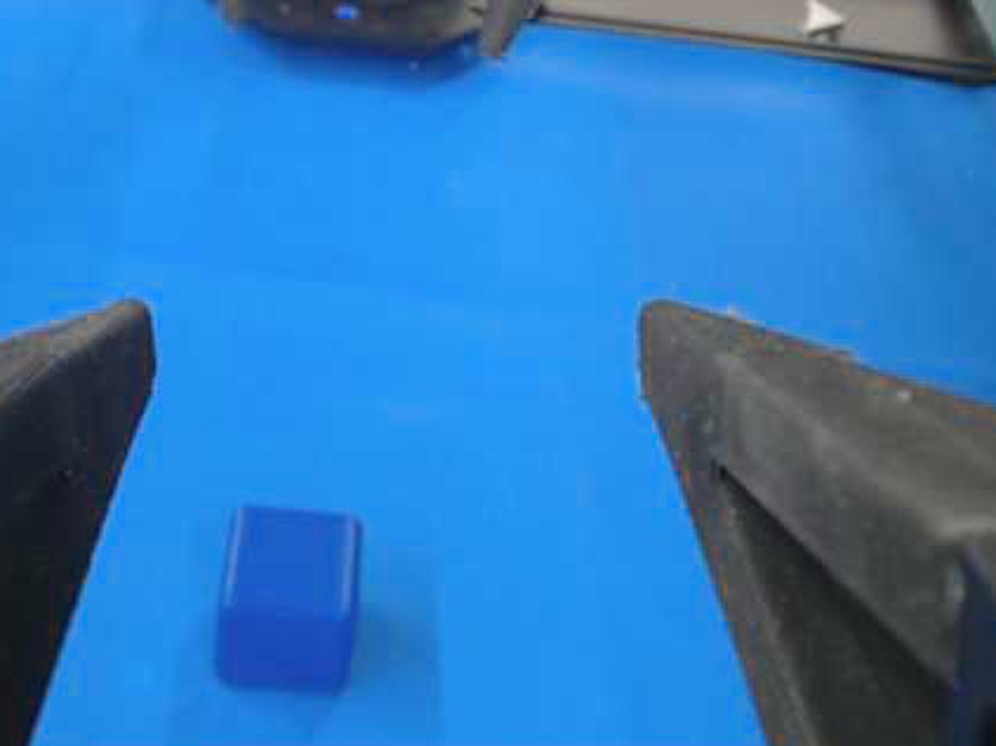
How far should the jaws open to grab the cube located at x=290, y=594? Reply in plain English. Close to 3.9 centimeters.
